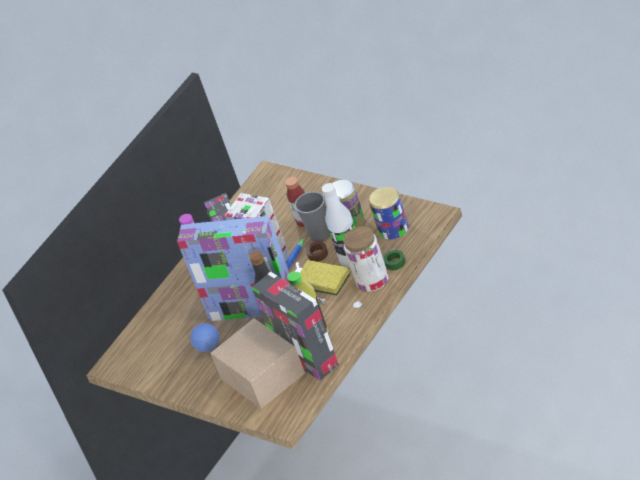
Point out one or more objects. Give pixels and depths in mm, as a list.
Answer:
- cup (313, 215): 5002 mm
- box (229, 263): 4826 mm

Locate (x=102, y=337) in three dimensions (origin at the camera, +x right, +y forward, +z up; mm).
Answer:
(-529, 5166, -237)

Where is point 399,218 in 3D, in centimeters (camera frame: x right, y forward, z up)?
(18.7, 498.0, 5.0)

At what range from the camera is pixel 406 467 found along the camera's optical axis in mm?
5524

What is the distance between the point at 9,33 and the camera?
7.41m

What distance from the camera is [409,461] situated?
5536 millimetres

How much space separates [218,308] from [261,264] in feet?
0.78

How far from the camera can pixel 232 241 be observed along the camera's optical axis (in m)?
4.78

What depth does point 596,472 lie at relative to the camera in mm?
5355

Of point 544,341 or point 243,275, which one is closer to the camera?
point 243,275

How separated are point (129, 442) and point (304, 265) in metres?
0.73

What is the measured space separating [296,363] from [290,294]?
17.9 centimetres

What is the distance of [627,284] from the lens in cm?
580.0

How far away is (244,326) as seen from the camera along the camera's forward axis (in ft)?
15.74

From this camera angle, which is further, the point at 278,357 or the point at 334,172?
the point at 334,172

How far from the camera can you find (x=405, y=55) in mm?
6769

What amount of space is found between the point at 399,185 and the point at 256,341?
1666 mm

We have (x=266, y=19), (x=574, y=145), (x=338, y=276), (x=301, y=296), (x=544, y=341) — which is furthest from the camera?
(x=266, y=19)
